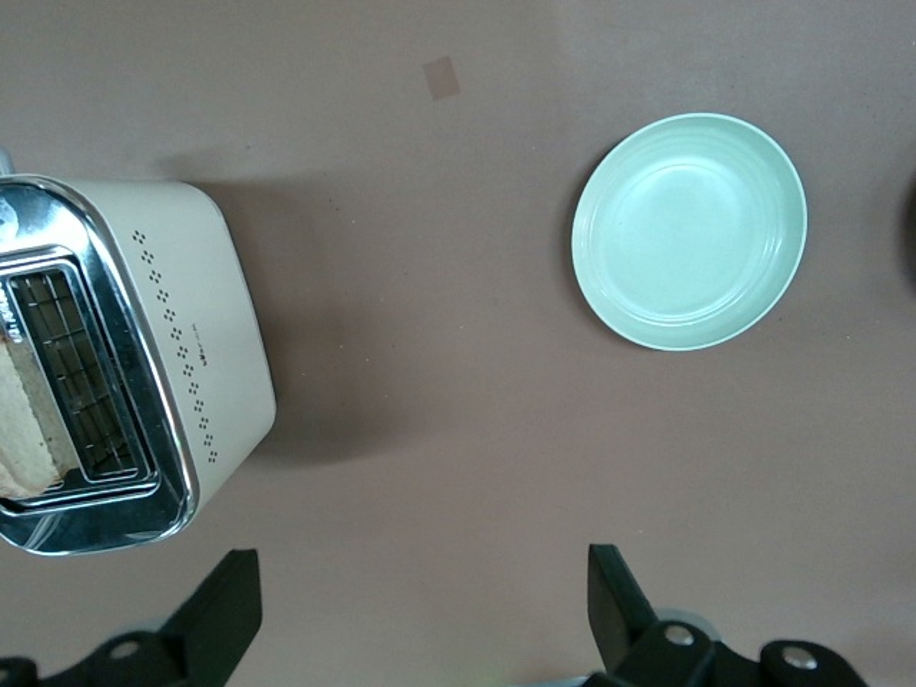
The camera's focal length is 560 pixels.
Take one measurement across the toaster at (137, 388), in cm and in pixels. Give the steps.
Real span ≈ 25.2 cm
Opposite edges: (137, 182), (137, 544)
Apparent span = 544 - 182 = 362 px
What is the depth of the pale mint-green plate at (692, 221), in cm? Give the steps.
Real span ≈ 20.1 cm
Opposite edges: (689, 113), (689, 349)
Apparent span = 349 - 113 = 236 px
Distance = focal length * real span / apparent span = 560 * 20.1 / 236 = 47.7 cm
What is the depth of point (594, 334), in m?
0.517
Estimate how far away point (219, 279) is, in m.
0.446
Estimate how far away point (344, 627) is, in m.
0.615
